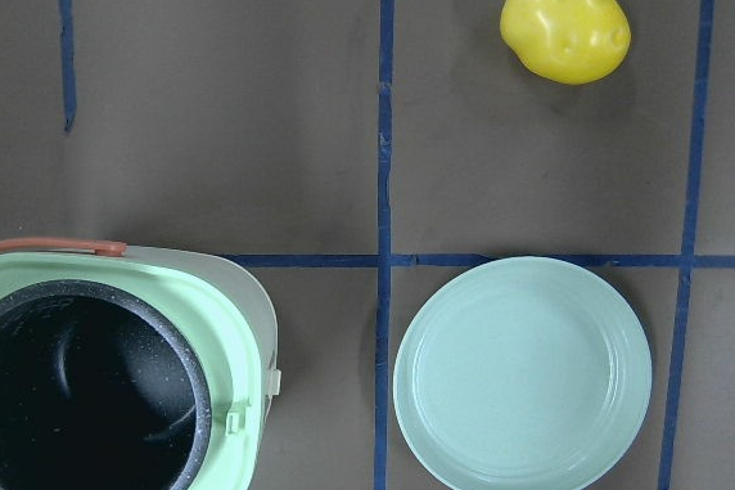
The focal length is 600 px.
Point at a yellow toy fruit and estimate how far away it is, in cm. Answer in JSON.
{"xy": [563, 34], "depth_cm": 40.8}
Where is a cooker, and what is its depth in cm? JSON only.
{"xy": [233, 380], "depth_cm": 31.2}
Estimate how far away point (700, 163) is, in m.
0.463
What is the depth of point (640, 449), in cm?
49.9
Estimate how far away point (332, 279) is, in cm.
48.3
